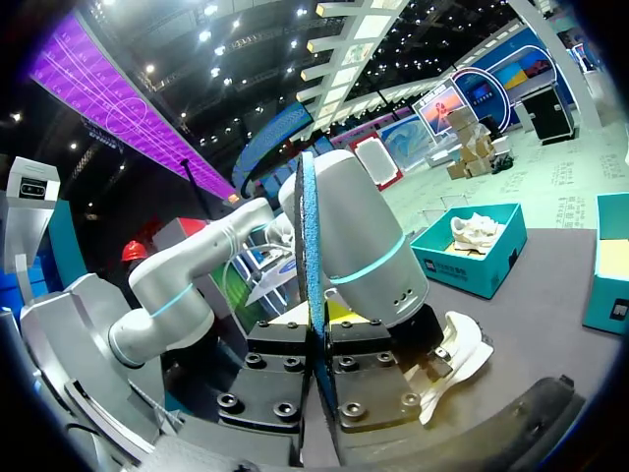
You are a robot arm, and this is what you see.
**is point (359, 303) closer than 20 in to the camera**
yes

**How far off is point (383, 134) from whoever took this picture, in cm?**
773.6 cm

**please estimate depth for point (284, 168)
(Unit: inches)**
314.7 in

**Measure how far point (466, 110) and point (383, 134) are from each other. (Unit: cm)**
508.6 cm

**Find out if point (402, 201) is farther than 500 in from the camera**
no

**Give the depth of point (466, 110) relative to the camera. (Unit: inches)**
113.5 in

